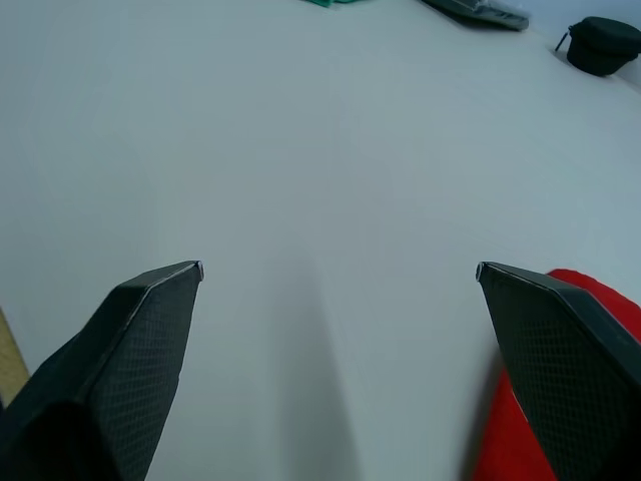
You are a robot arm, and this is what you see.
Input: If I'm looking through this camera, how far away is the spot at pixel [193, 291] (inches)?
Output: 3.8 inches
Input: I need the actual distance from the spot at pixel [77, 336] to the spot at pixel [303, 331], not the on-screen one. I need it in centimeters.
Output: 10.4 centimeters
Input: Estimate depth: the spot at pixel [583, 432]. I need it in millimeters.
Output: 62 millimeters
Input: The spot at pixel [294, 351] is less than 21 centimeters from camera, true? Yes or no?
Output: yes
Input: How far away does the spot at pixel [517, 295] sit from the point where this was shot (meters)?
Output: 0.082 meters
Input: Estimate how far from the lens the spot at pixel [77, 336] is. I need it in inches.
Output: 2.4 inches
